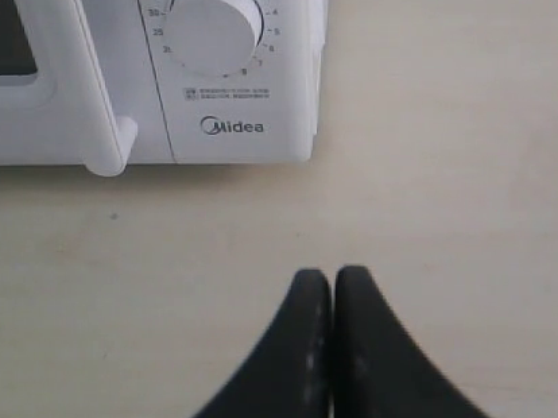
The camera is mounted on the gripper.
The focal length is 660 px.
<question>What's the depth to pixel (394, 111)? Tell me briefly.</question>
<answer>The depth of pixel (394, 111) is 44.0 cm.</answer>
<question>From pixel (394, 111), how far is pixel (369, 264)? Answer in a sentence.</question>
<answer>Measured in 3D, the distance from pixel (394, 111) to pixel (369, 264) is 14.2 cm.</answer>
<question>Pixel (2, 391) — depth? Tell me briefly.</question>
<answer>Judging by eye, pixel (2, 391) is 30.6 cm from the camera.</answer>
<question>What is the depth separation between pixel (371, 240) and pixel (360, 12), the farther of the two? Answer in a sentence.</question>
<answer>The camera's distance to pixel (360, 12) is greater than its distance to pixel (371, 240) by 20.3 cm.</answer>
